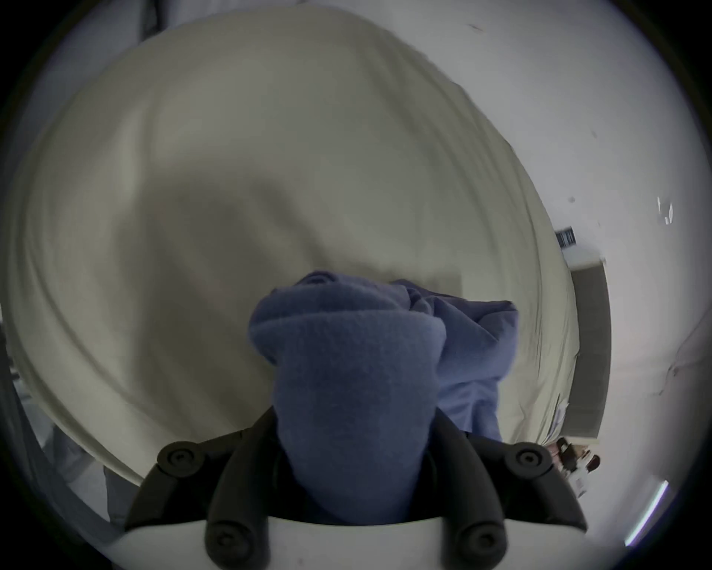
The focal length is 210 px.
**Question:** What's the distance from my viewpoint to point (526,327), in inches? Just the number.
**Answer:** 12.9

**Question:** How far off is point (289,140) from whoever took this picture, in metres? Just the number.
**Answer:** 0.147

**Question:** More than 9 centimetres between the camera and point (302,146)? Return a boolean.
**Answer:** true

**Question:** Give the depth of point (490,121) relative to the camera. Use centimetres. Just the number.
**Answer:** 61.1

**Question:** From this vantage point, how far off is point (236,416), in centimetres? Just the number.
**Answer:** 10.5

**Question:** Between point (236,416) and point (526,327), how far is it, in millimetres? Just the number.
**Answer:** 473

